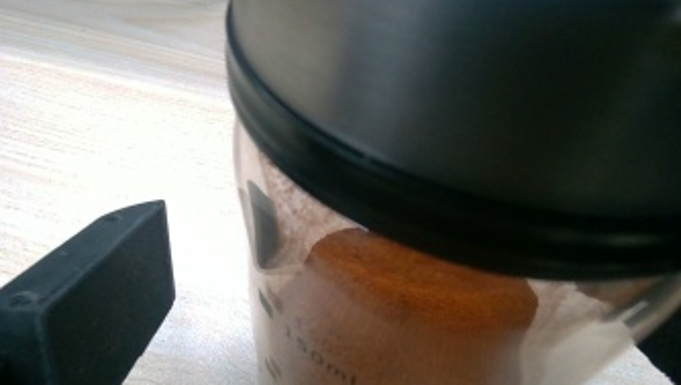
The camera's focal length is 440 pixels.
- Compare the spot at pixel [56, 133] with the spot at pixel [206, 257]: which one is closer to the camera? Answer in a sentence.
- Pretty sure it's the spot at pixel [206, 257].
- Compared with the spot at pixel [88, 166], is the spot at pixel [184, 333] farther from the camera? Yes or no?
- No
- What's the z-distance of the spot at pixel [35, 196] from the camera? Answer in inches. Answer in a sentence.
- That's 10.1 inches.
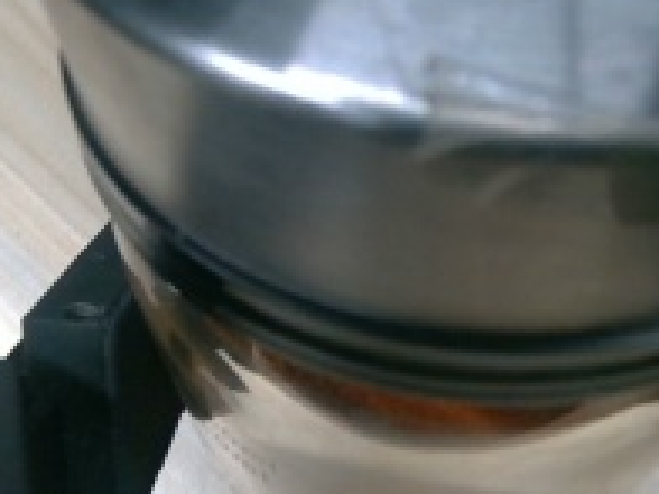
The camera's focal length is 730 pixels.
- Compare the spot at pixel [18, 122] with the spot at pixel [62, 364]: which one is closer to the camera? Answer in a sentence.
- Pretty sure it's the spot at pixel [62, 364].
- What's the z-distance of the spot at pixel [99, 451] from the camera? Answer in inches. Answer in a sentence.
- That's 3.0 inches.
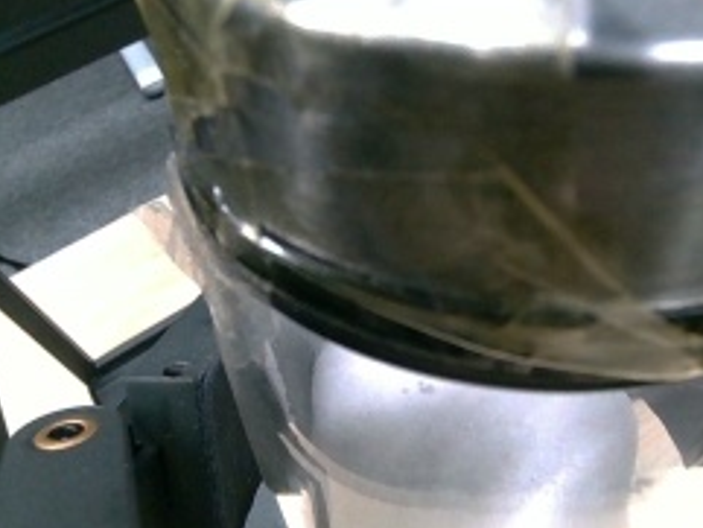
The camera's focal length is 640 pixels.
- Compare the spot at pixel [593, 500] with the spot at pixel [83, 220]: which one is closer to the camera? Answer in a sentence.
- Pretty sure it's the spot at pixel [593, 500].
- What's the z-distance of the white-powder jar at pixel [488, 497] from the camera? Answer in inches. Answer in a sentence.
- That's 2.5 inches.
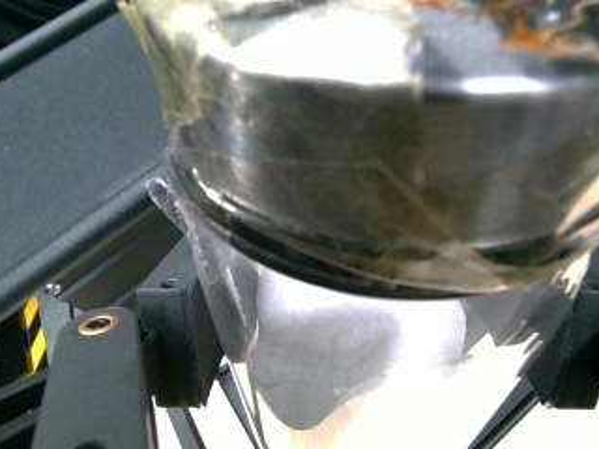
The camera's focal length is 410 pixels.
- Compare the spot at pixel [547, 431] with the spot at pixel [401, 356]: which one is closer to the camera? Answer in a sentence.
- Pretty sure it's the spot at pixel [401, 356].
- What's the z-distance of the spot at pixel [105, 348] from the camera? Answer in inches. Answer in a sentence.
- That's 2.6 inches.
